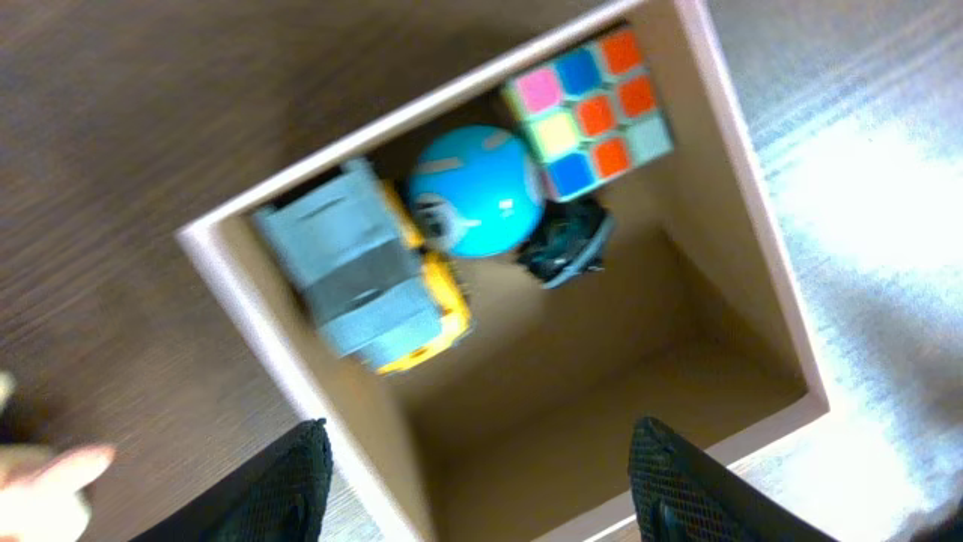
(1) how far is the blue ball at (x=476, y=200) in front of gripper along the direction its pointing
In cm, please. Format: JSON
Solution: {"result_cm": 12.3}
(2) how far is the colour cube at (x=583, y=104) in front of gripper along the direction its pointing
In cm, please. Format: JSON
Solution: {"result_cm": 14.5}
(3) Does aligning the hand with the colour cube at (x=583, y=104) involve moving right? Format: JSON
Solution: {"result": true}
